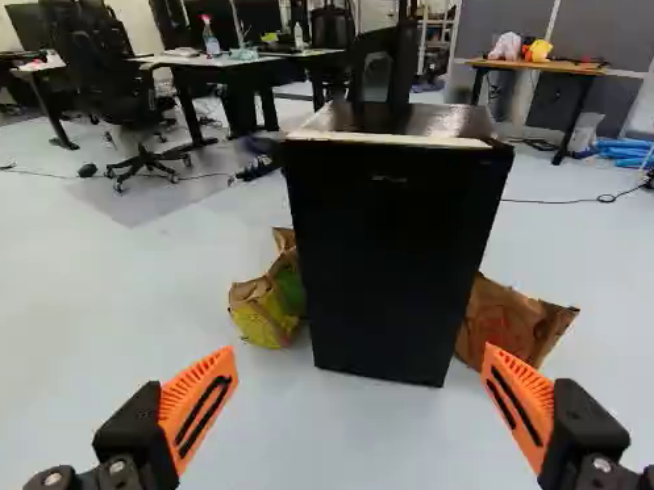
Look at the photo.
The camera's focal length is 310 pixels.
the smooth floor near (345, 484) observed depth:
77 centimeters
Distance (the fridge near (398, 259), the brown bag near (511, 319)):
51 centimeters
the brown bag near (511, 319) distance to camera:
95 centimeters
